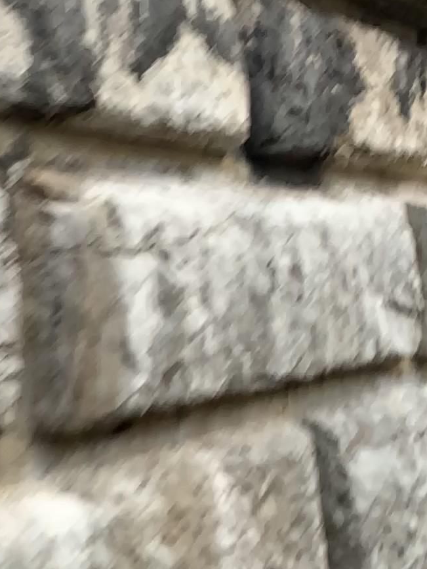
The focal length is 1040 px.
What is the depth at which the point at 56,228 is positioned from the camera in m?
1.41

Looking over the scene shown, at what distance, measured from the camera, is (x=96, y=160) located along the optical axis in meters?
1.65

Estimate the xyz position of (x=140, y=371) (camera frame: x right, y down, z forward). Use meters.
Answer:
(-0.11, 0.13, 1.55)

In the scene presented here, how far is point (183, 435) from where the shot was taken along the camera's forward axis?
172 cm

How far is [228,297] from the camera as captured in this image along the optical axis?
1.74 meters

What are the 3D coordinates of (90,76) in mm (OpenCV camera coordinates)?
(-182, -309, 1529)

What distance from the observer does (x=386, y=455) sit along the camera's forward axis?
219cm

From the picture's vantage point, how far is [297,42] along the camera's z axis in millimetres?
2083

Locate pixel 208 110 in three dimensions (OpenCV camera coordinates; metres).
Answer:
(-0.01, -0.30, 1.78)

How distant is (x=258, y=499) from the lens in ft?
5.87

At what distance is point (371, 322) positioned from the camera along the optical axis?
2257mm

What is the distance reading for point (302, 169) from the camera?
2.11m
